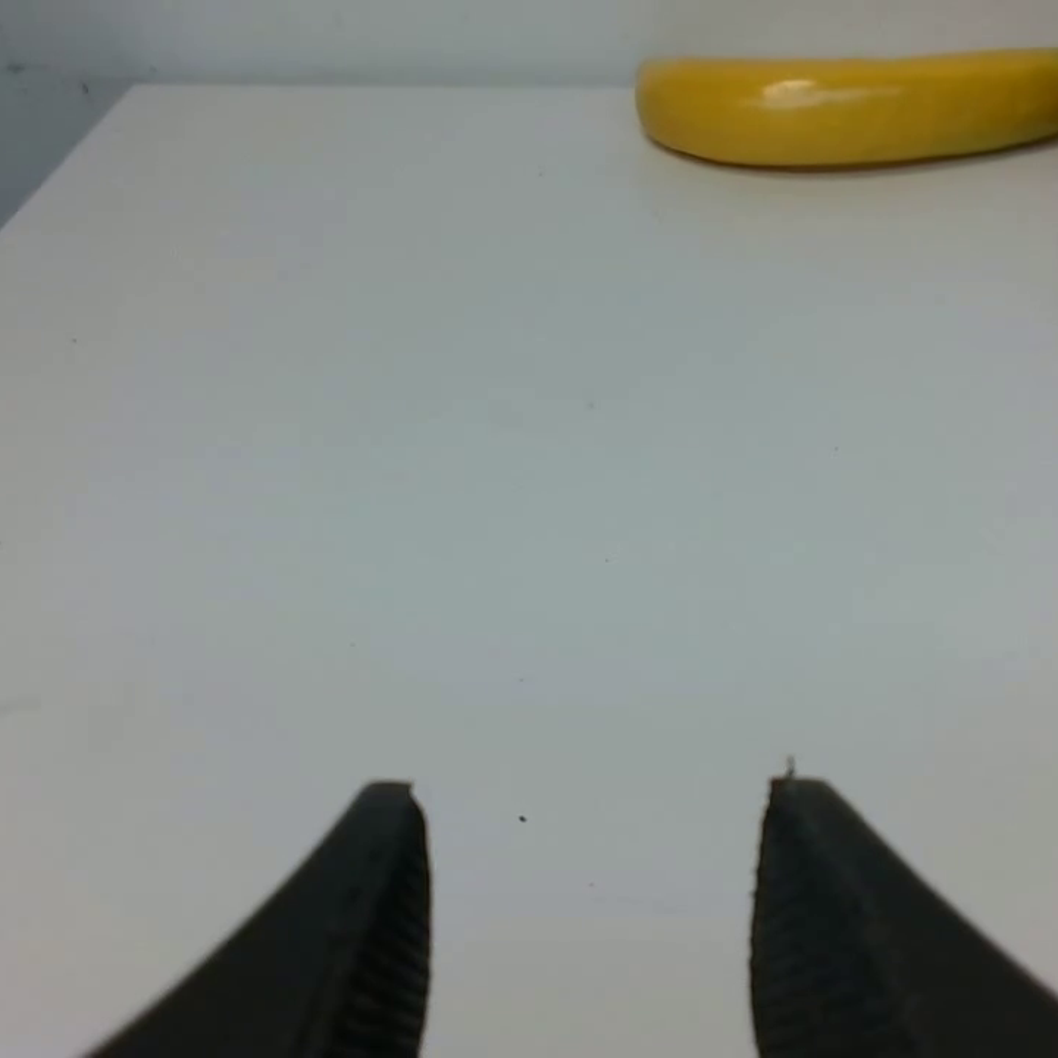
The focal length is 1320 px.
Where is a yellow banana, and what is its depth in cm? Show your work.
Pixel: (744, 112)
Opposite edges: (869, 59), (872, 163)
Span in pixels = √((872 - 869)² + (163 - 59)²) = 104 px
Real span ≈ 3.5 cm
Depth = focal length · real span / span in pixels = 1320 · 3.5 / 104 = 44.4 cm
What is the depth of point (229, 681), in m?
0.31
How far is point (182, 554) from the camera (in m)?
0.34
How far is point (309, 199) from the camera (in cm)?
48.9
